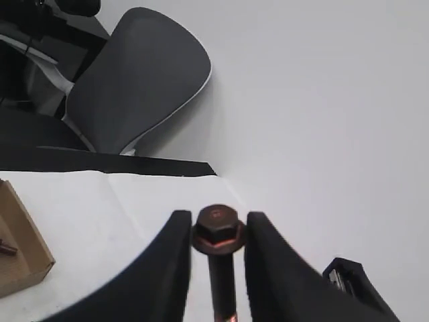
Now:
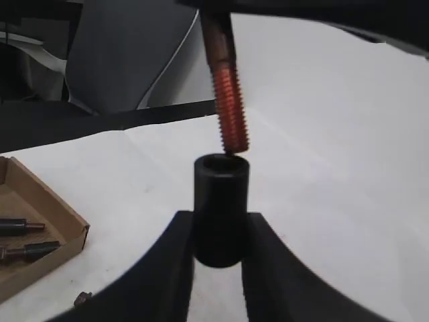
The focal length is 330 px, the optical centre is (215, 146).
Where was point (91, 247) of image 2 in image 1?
[48, 280]
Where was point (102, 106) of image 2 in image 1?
[91, 135]
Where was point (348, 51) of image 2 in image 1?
[316, 160]
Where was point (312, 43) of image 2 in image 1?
[289, 143]
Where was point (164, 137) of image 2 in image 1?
[141, 188]
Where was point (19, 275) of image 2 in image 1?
out of view
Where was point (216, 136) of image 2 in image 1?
[187, 199]
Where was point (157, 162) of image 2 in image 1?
[127, 212]
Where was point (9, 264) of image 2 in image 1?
out of view
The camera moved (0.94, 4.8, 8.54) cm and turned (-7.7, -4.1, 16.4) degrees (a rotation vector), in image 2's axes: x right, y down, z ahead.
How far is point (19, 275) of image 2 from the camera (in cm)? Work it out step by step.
Match in image 1: out of view, so can't triangulate
Depth by eye ≈ 31.1 cm
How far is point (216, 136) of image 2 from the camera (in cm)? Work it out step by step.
Match in image 1: (187, 199)
Lens distortion: small
Without the rotation = (187, 199) rotated by (7.7, 4.1, -16.4) degrees = (220, 157)
Disparity in y = 157 - 136 = 21 px
Pixels from centre = 157 - 146 = 11 px
Depth = (focal length × move down - pixels from centre × move ahead) / disparity = (330 × 4.8 - 11 × 8.54) / 21 = (1584 - 93.94) / 21 = 1490.06 / 21 = 71.0 cm
